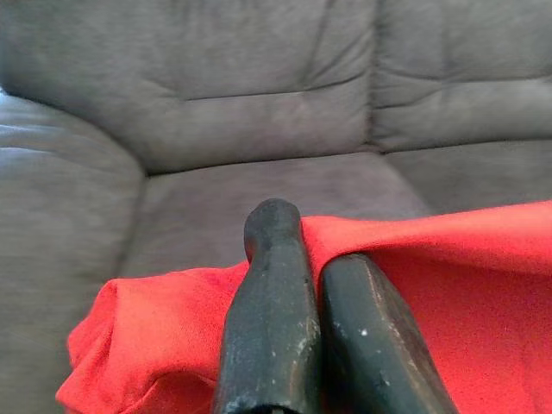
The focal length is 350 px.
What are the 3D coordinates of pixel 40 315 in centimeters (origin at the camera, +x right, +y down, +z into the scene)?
(-21.8, 10.0, 32.1)

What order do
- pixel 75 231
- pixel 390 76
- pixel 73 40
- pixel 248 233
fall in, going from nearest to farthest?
1. pixel 248 233
2. pixel 75 231
3. pixel 73 40
4. pixel 390 76

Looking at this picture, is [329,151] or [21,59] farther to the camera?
[329,151]

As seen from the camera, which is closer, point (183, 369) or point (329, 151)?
point (183, 369)

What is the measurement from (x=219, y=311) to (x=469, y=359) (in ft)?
0.228

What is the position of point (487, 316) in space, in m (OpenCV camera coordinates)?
(0.055, 0.029, 0.092)

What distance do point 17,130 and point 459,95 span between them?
763 millimetres

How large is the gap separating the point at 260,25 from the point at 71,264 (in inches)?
18.10

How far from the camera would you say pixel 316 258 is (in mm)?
72

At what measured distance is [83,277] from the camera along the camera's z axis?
1.260 feet

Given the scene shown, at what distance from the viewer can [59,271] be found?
0.364 metres

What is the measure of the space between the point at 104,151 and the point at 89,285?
250mm

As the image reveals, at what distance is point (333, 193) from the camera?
56.6cm

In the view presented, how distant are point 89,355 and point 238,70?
1.876 feet

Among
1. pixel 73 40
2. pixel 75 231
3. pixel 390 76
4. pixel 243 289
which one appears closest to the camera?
pixel 243 289

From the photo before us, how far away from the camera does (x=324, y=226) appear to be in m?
0.080

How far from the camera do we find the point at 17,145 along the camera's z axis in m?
0.471

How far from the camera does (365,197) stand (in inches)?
22.10

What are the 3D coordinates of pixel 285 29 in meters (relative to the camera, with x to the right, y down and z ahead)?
(0.013, -0.298, 0.595)

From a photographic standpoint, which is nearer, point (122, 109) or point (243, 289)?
point (243, 289)

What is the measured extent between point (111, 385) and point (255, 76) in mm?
587

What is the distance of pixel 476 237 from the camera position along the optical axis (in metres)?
0.072

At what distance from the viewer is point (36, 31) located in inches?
20.49
